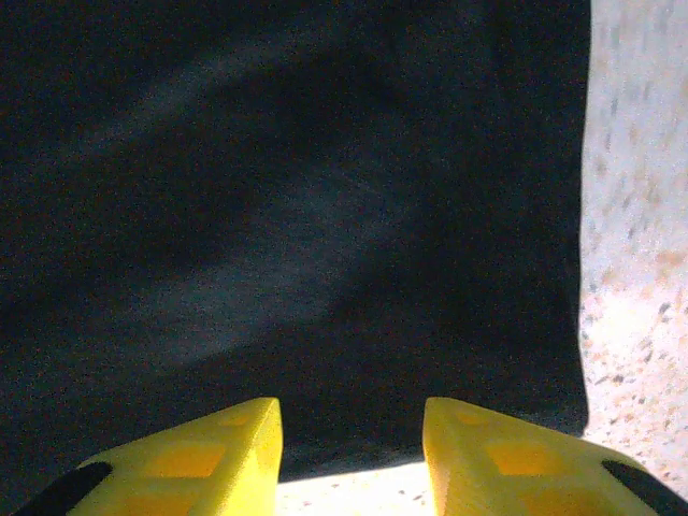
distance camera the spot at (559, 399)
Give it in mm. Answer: Approximately 127 millimetres.
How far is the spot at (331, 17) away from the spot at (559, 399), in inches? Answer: Around 4.9 inches.
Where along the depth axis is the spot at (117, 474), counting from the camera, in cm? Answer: 6.1 centimetres, roughly.
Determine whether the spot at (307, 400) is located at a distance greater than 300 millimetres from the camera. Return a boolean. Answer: false
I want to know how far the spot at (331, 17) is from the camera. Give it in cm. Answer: Somewhere near 9.7 centimetres.
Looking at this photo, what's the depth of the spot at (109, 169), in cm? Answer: It's 10.7 centimetres away.
